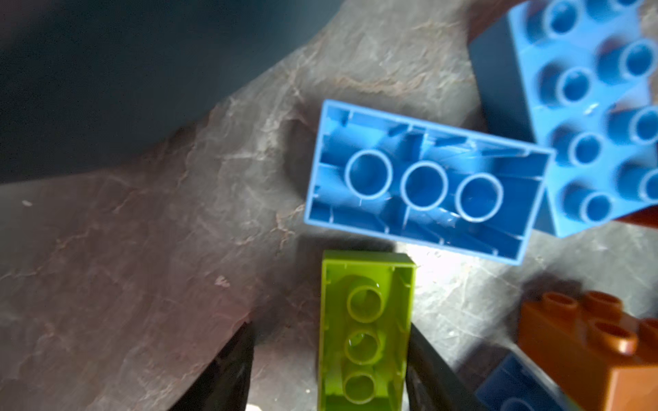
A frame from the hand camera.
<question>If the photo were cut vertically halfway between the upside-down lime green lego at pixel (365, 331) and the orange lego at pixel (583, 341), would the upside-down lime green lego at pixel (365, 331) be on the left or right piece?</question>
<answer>left</answer>
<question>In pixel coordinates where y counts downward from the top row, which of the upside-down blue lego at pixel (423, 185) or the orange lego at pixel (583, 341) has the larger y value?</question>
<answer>the orange lego</answer>
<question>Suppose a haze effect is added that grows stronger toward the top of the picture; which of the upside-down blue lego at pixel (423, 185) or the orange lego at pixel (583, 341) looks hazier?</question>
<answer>the upside-down blue lego</answer>
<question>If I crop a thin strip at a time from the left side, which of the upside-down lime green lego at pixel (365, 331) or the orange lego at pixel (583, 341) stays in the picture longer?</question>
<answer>the orange lego</answer>
